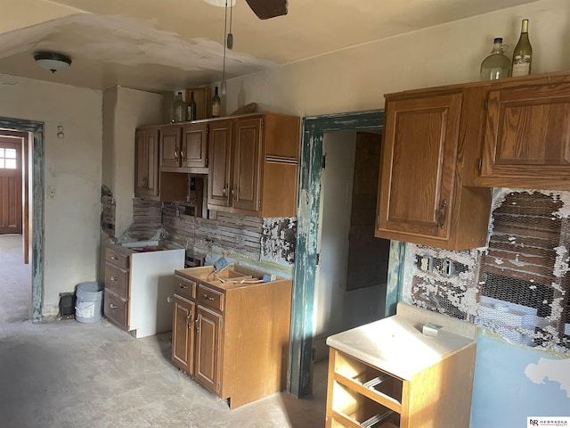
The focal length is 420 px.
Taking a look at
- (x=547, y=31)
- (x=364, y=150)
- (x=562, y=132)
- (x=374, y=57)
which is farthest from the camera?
(x=364, y=150)

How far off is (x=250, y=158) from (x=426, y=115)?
1.30 metres

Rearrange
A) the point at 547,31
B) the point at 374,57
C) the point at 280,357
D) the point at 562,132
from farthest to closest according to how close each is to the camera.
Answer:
the point at 280,357 → the point at 374,57 → the point at 547,31 → the point at 562,132

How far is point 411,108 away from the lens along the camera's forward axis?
199 centimetres

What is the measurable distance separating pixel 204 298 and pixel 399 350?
1.50 meters

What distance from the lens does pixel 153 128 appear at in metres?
4.02

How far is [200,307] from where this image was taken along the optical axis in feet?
9.87

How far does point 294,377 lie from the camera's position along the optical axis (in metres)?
3.12

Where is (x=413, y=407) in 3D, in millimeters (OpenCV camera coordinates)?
(543, 813, 1787)

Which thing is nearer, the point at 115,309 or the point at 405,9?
the point at 405,9

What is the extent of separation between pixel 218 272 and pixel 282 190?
921 mm

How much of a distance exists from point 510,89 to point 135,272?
330cm

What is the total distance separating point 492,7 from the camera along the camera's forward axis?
1.97 m

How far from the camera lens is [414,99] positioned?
1979 mm

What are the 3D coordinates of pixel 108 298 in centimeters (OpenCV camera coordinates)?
(-176, 84, 421)

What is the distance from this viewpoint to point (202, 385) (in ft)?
10.2

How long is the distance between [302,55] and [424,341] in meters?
1.95

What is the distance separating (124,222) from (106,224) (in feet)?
0.80

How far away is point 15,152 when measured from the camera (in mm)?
9383

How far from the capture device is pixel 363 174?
148 inches

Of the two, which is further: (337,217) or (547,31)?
(337,217)

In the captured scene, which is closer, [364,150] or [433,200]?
[433,200]

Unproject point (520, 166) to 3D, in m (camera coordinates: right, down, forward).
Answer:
(0.91, -0.18, 1.63)
